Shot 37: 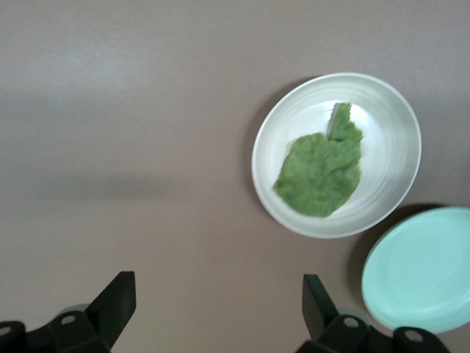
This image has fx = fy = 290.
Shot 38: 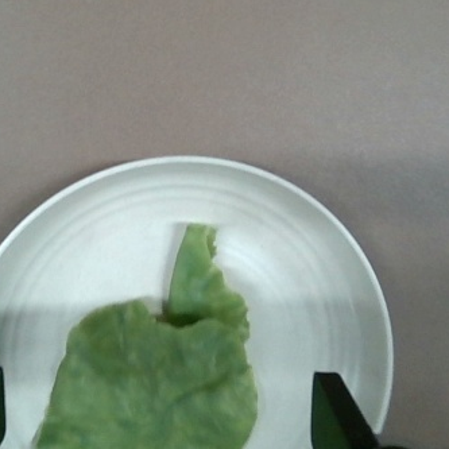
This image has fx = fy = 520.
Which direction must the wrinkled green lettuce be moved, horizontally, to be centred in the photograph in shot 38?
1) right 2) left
1) right
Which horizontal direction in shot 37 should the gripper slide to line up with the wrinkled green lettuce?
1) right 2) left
1) right
